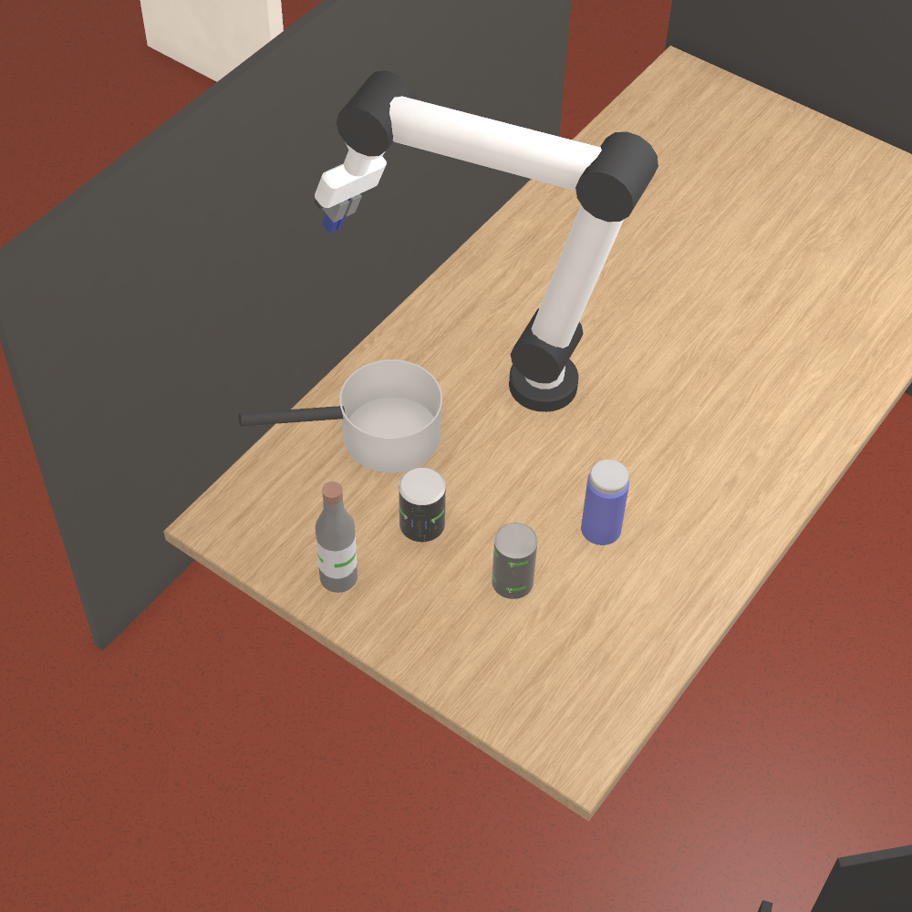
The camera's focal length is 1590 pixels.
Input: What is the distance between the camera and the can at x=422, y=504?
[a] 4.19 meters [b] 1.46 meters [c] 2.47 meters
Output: [c] 2.47 meters
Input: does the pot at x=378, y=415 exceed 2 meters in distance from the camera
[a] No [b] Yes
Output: [b] Yes
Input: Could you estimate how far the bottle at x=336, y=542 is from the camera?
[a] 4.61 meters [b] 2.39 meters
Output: [b] 2.39 meters
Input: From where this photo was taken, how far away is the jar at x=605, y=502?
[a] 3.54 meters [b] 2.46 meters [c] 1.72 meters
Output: [b] 2.46 meters
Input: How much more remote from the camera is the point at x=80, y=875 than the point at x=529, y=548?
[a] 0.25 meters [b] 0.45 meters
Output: [b] 0.45 meters
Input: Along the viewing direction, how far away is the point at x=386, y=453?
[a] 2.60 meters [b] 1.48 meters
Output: [a] 2.60 meters
